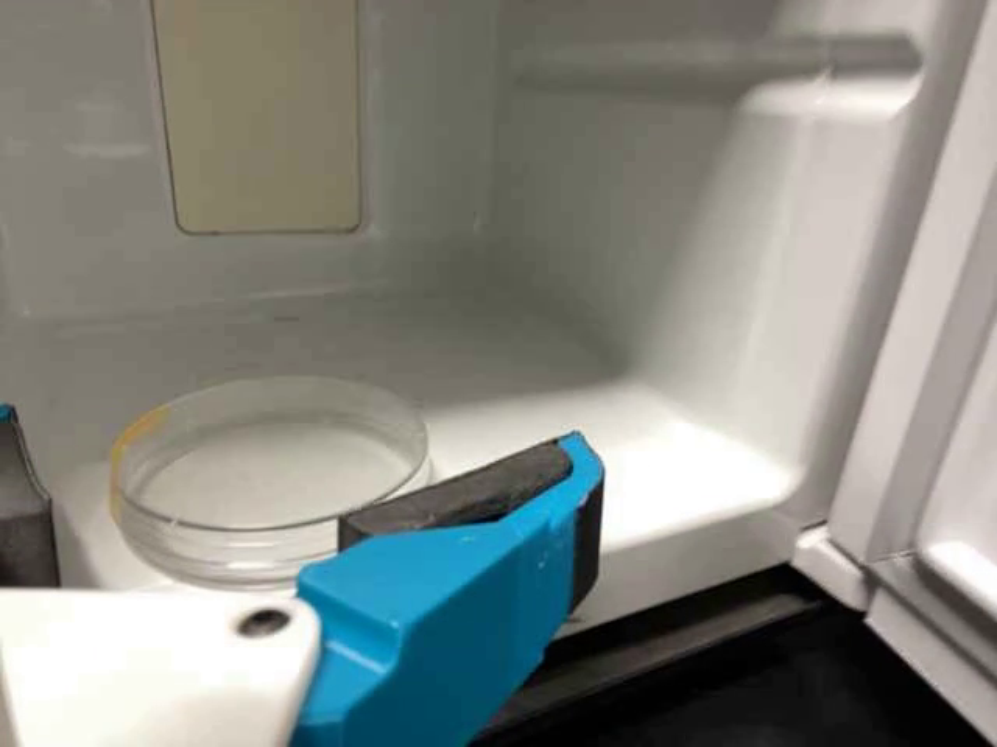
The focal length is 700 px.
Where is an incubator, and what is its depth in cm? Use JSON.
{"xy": [701, 312], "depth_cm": 28.7}
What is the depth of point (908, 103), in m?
0.19
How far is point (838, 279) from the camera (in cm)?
22.3
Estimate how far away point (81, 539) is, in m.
0.21
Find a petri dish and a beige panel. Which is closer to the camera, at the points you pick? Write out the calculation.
Petri dish: at (268, 469), depth ≈ 24.9 cm
Beige panel: at (262, 117), depth ≈ 39.8 cm
Compare the depths: 24.9 < 39.8
Answer: petri dish
